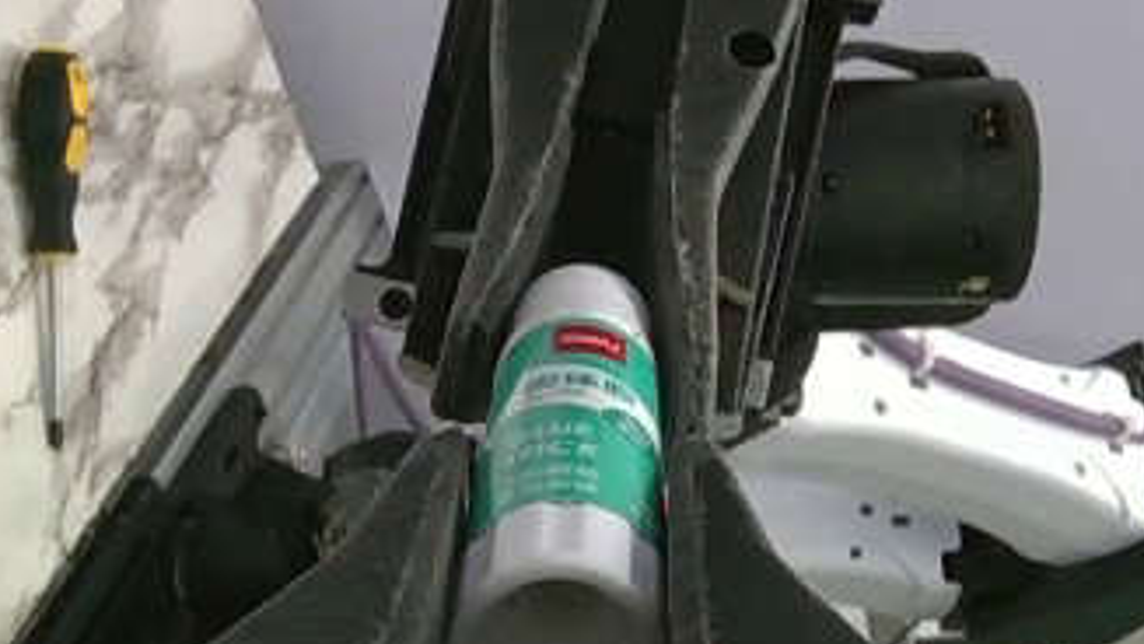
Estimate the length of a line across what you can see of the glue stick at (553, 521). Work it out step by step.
True span: about 1.6 cm
Opposite edges: (474, 521), (659, 521)
Span in the image = 659 - 474 = 185 px
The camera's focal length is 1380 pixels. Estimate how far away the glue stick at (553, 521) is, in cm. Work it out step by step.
Depth = focal length * true span / span in the image = 1380 * 1.6 / 185 = 11.9 cm
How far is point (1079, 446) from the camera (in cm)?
47.5
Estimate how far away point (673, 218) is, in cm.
19.8
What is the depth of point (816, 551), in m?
0.533
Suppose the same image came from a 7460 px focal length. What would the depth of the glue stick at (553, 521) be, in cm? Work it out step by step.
Depth = focal length * true span / span in the image = 7460 * 1.6 / 185 = 64.5 cm
